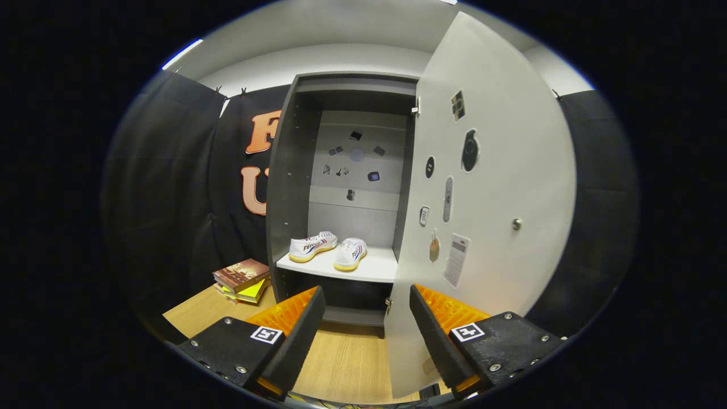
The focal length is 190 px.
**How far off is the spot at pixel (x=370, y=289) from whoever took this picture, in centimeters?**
66.2

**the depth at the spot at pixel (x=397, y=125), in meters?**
0.689

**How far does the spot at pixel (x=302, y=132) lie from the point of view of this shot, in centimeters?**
54.4

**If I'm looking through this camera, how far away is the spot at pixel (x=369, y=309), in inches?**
21.2

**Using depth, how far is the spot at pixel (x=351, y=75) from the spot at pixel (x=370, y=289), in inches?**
32.9

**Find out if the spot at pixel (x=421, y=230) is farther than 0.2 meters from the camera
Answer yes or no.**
yes

